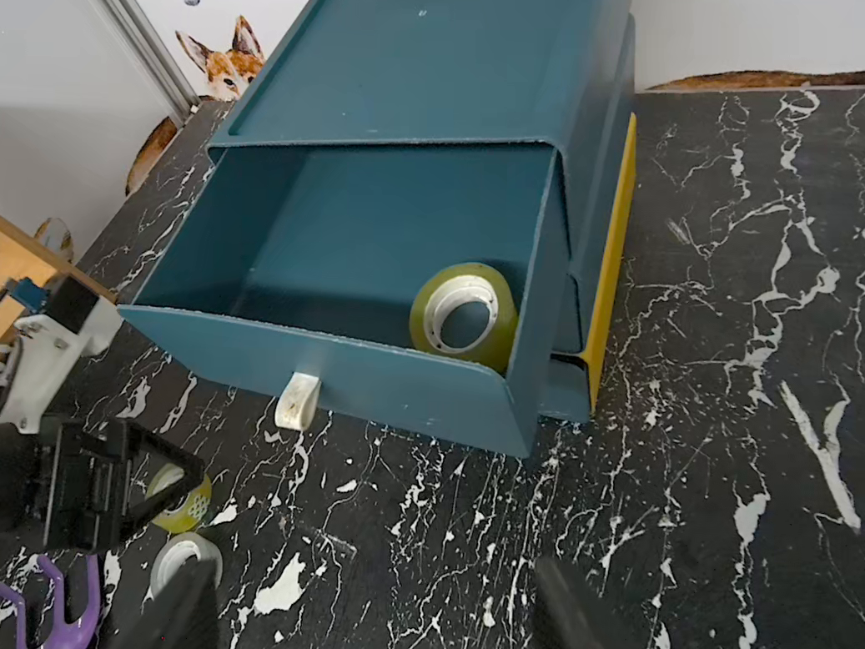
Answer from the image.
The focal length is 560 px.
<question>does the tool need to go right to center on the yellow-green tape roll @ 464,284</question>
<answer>yes</answer>
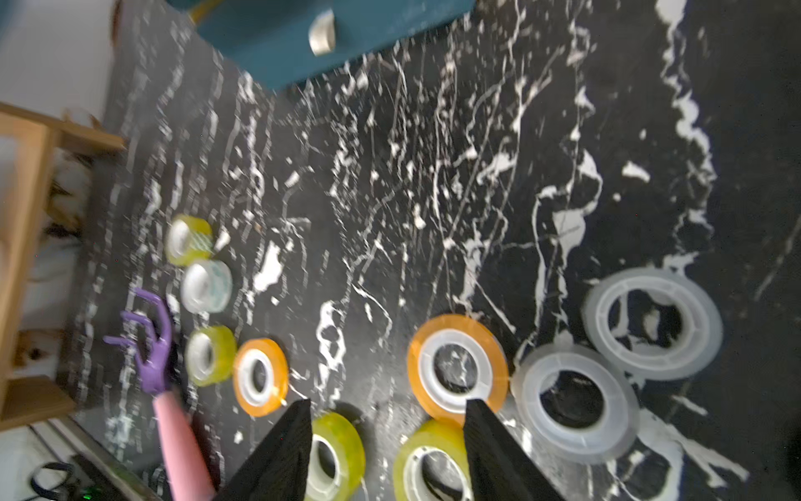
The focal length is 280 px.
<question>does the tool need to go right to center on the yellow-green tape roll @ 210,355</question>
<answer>no</answer>
